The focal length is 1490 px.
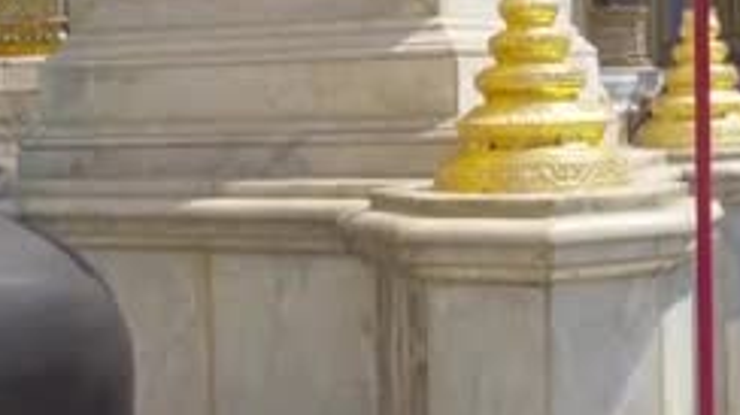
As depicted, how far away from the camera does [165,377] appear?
437 centimetres

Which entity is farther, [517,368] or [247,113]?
[247,113]

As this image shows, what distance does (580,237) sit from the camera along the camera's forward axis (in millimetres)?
3314

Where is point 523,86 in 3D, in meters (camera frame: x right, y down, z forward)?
(0.36, -0.29, 3.50)

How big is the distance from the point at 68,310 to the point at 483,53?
147 cm

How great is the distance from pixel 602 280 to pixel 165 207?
140cm

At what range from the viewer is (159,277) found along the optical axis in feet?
14.2

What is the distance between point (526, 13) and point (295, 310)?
113cm

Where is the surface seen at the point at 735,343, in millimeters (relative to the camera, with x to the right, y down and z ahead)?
(1330, 497, 5406)

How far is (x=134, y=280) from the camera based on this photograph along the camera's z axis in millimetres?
4378

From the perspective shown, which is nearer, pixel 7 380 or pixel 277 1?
pixel 7 380

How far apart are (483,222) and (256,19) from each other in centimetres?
131

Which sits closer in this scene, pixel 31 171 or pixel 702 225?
pixel 702 225

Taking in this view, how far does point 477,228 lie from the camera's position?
3.37 meters

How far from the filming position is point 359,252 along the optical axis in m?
3.89

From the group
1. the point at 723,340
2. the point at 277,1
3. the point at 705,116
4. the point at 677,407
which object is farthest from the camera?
the point at 723,340

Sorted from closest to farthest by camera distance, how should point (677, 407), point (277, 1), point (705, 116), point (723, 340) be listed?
point (705, 116) < point (677, 407) < point (277, 1) < point (723, 340)

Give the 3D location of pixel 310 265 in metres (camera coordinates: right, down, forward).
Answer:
(-0.16, 0.16, 4.12)

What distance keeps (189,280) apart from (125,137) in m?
0.52

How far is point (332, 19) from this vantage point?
14.1 ft

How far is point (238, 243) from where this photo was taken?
4.20 metres

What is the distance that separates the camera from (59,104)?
4.71 m

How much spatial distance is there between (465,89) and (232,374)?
1.05 m
